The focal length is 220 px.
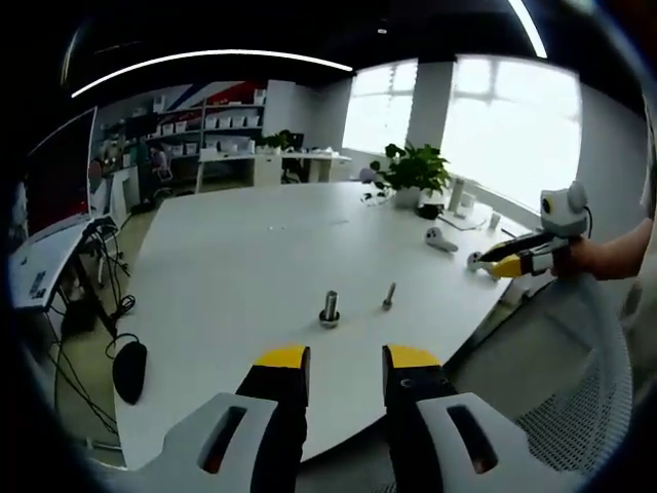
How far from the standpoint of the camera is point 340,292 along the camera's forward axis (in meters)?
0.45

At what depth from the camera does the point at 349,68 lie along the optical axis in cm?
367.5

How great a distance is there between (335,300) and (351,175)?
164.28 inches

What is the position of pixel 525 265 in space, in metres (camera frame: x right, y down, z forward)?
(0.239, 0.019, 0.213)

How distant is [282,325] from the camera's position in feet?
1.15

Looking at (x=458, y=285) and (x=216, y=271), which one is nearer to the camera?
(x=216, y=271)

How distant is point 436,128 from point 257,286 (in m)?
3.08

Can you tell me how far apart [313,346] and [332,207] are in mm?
696

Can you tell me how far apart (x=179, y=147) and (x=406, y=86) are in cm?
522.5

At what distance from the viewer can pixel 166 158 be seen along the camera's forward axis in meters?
3.12

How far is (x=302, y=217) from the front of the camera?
798 millimetres

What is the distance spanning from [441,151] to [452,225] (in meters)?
2.14

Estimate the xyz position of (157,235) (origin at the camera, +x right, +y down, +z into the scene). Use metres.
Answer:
(-0.624, -0.051, 0.530)

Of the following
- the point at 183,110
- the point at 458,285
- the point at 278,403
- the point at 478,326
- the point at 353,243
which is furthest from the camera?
the point at 183,110

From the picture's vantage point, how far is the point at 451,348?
0.34 m

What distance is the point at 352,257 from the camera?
1.924 ft

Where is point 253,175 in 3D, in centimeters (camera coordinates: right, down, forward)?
(-139.0, -116.1, 299.1)

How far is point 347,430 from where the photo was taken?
20.4 centimetres

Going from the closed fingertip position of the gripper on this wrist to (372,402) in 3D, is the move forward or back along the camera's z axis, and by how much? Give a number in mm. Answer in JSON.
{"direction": "forward", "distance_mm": 121}

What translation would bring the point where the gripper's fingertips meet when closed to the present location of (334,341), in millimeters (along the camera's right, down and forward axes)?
(-13, 98, 212)

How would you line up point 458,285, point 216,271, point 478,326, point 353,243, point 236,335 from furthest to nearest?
point 353,243
point 458,285
point 216,271
point 478,326
point 236,335

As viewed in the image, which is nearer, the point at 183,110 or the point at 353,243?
the point at 353,243

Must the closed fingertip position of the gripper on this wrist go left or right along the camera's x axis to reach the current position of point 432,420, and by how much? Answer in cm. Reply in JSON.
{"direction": "right", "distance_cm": 3.0}

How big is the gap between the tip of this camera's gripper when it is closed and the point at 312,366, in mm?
208

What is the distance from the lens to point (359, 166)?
13.726ft

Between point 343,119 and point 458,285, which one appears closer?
point 458,285

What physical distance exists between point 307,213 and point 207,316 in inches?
23.14
